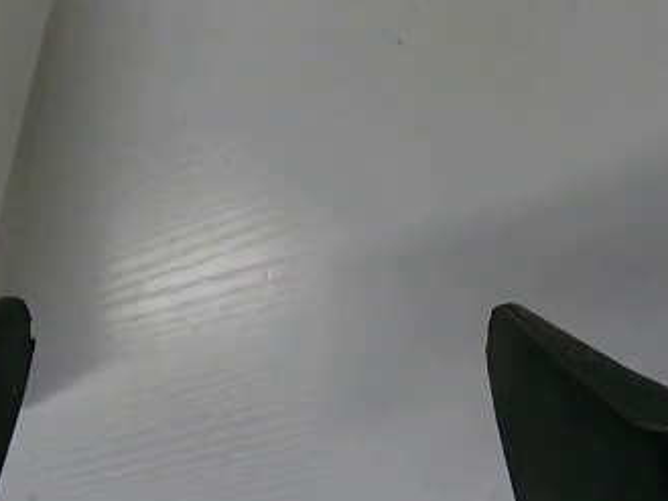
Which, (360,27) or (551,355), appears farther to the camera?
(360,27)

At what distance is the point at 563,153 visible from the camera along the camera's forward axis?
1.028ft

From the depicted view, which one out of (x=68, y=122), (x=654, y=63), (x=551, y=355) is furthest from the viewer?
(x=68, y=122)

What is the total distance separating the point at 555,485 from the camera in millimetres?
114

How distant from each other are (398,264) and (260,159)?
0.232 feet

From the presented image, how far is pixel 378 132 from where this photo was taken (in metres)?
0.321

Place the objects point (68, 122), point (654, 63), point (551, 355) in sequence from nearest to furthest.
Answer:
point (551, 355)
point (654, 63)
point (68, 122)

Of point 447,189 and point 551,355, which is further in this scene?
point 447,189

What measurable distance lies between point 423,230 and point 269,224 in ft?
0.205

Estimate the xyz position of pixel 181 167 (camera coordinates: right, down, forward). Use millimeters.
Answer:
(-64, -35, 331)

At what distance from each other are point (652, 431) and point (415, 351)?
0.767 ft

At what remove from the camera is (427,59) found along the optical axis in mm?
318

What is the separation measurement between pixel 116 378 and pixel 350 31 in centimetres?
17.5

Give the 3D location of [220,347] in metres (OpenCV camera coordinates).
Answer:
(-0.047, 0.040, 0.330)

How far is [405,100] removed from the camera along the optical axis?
12.58 inches

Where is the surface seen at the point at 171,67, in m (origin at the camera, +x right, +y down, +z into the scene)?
(-0.069, -0.077, 0.330)

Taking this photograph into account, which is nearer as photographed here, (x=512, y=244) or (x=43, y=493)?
(x=512, y=244)

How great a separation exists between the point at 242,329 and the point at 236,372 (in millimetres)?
18

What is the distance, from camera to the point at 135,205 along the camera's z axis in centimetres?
33.3

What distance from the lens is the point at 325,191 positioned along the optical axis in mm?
324

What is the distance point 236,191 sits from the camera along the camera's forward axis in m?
0.328

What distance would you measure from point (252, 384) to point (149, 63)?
14.1 cm

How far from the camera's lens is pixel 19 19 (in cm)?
29.8
